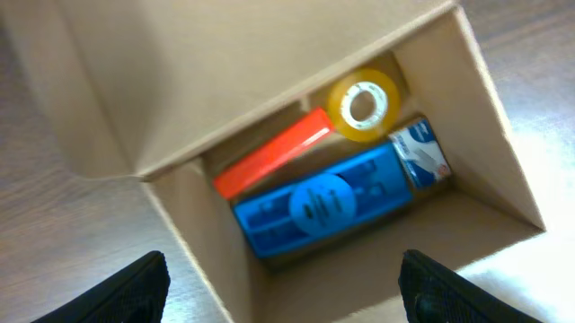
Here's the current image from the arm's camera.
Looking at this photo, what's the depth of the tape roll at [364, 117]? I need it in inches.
9.4 inches
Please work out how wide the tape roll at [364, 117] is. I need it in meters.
0.056 meters
